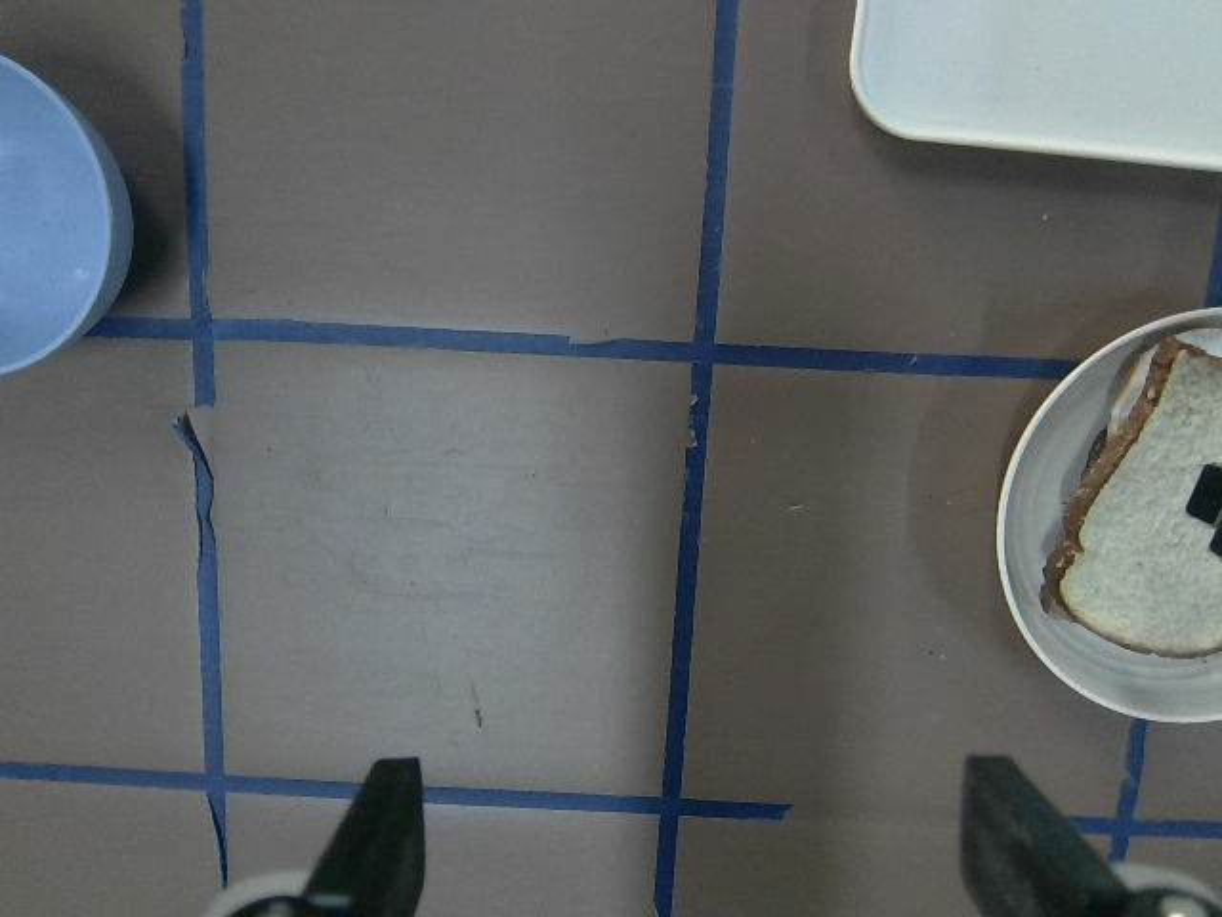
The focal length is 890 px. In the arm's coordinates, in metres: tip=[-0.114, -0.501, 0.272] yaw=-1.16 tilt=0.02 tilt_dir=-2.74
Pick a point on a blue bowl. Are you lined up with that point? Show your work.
Blue bowl: at (65, 209)
Where the gripper would land: (645, 501)
Offset right in the image ≈ -0.263 m
Offset up in the image ≈ 0.145 m
Image right, in the arm's axes = (cos(yaw), sin(yaw)) = (cos(-1.16), sin(-1.16)) = (0.399, -0.917)
Image up, in the arm's axes = (-sin(yaw), cos(yaw)) = (0.917, 0.399)
Move = offset right × image right + offset up × image up = -0.263 × (0.399, -0.917) + 0.145 × (0.917, 0.399) = (0.028, 0.299) m
Goal = tip + move = (-0.114, -0.501) + (0.028, 0.299) = (-0.086, -0.202) m
Distance to move = √(0.028² + 0.299²) = 0.300 m
Lined up (within 0.02 m)? 0.300 ≥ 0.02, so no
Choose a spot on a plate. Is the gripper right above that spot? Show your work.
Plate: at (1121, 679)
Where the gripper would land: (645, 501)
Offset right in the image ≈ 0.233 m
Offset up in the image ≈ -0.093 m
Image right, in the arm's axes = (cos(yaw), sin(yaw)) = (cos(-1.16), sin(-1.16)) = (0.399, -0.917)
Image up, in the arm's axes = (-sin(yaw), cos(yaw)) = (0.917, 0.399)
Move = offset right × image right + offset up × image up = 0.233 × (0.399, -0.917) + (-0.093) × (0.917, 0.399) = (0.008, -0.251) m
Goal = tip + move = (-0.114, -0.501) + (0.008, -0.251) = (-0.106, -0.752) m
Distance to move = √(0.008² + (-0.251)²) = 0.251 m
Lined up (within 0.02 m)? 0.251 ≥ 0.02, so no
